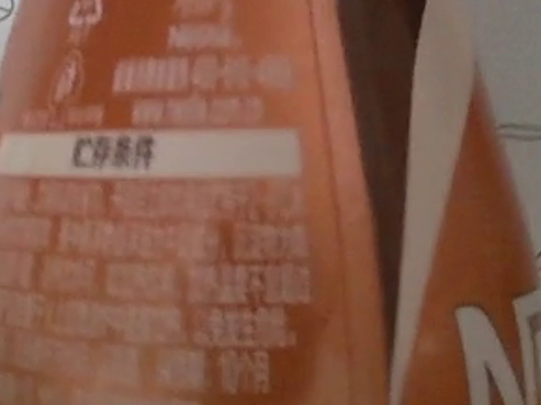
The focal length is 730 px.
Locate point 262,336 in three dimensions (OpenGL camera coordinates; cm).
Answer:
(-0.1, -1.0, -5.8)

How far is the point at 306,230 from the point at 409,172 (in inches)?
0.44

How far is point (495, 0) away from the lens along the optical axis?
104 mm

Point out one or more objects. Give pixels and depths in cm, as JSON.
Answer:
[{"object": "brown coffee bottle", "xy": [239, 223], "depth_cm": 5.9}]

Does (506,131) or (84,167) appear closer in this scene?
(84,167)

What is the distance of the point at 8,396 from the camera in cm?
6.3

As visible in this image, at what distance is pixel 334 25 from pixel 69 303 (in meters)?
0.033

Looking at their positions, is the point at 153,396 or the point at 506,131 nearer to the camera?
the point at 153,396

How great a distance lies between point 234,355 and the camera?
0.058 metres

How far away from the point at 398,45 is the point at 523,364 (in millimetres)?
31

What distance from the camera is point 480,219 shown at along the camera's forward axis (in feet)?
0.224

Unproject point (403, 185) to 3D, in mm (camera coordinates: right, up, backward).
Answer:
(11, 2, -64)

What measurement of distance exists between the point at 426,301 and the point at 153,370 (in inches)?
0.91

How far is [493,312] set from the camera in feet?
0.222

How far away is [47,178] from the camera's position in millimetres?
63

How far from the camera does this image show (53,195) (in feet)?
0.204

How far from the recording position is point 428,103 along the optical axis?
67 mm
